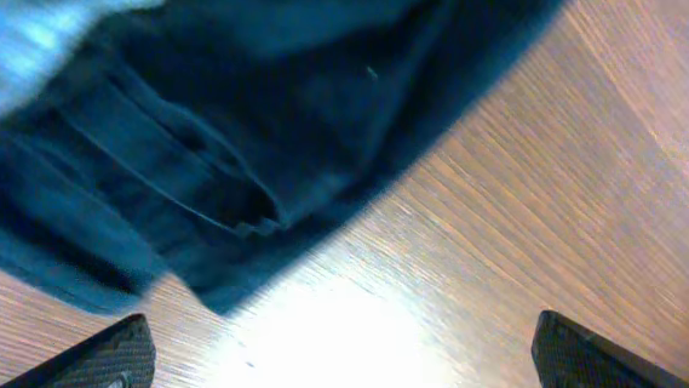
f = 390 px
Query: I'd like the distance from the camera to the navy garment at 260,120.
Result: 105 millimeters
Query: I need to know which is nearer the camera, the spot at 127,335 or the spot at 436,342.
Result: the spot at 127,335
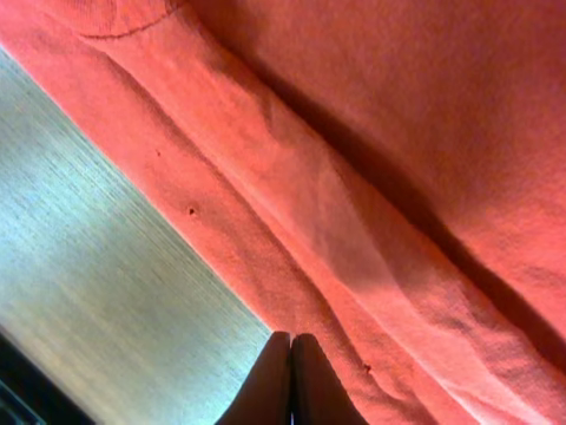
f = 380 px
Query: I'd like the distance from the camera to the shirt at 413,236.
Result: 86 millimeters
Query: I need to know which is nearer the camera, the spot at 32,247 or the spot at 505,209.
Result: the spot at 505,209
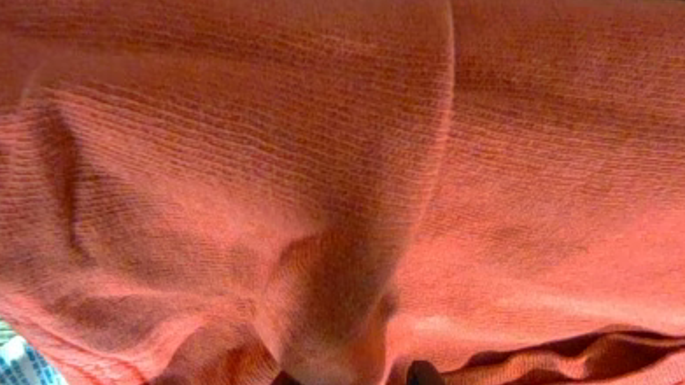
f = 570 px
Query: I'd like the distance from the camera to the small white label at 25,378.
Result: 115 millimeters
Query: I need to know which is nearer the camera, the shirt at 326,347 or the spot at 454,112.
Result: the spot at 454,112
